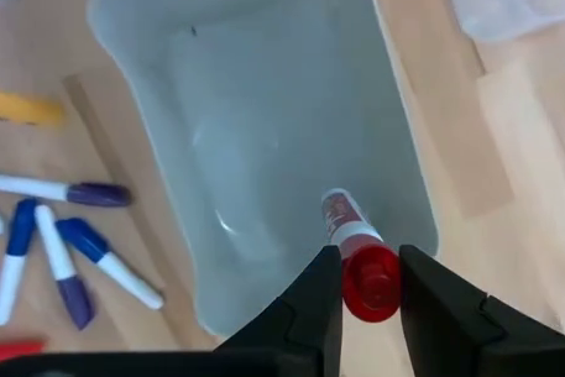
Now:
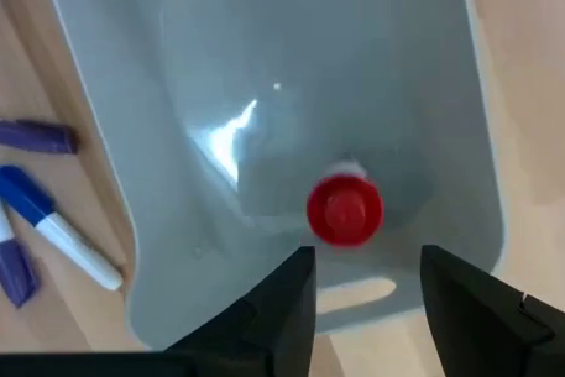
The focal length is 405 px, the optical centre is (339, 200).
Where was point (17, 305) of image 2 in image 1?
[80, 328]
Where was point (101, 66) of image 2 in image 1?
[164, 144]
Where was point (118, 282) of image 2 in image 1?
[160, 303]
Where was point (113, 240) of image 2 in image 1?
[154, 270]
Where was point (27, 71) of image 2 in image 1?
[89, 147]
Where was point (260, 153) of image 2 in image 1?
[266, 197]
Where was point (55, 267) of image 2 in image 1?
[107, 296]
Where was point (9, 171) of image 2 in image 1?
[75, 221]
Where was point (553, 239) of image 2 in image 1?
[481, 244]
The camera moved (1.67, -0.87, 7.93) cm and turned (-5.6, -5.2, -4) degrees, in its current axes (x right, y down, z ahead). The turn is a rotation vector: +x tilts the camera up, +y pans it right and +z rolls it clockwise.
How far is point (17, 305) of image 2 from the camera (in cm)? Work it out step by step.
Match in image 1: (80, 328)
Lens distortion: small
With the camera's turn undone = (80, 328) rotated by (5.6, 5.2, 4) degrees = (128, 265)
Parallax in x = 128 - 17 = 111 px
Pixels from centre = 128 - 339 = -211 px
Depth = (focal length · move right - pixels from centre · move ahead) / parallax = (405 · 1.67 - (-211) · 7.93) / 111 = (676.35 - (-1673.23)) / 111 = 2349.58 / 111 = 21.2 cm
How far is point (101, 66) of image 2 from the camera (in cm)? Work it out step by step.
Match in image 1: (164, 144)
Lens distortion: small
With the camera's turn undone = (164, 144) rotated by (5.6, 5.2, 4) degrees = (209, 95)
Parallax in x = 209 - 101 = 108 px
Pixels from centre = 209 - 339 = -130 px
Depth = (focal length · move right - pixels from centre · move ahead) / parallax = (405 · 1.67 - (-130) · 7.93) / 108 = (676.35 - (-1030.9)) / 108 = 1707.25 / 108 = 15.8 cm
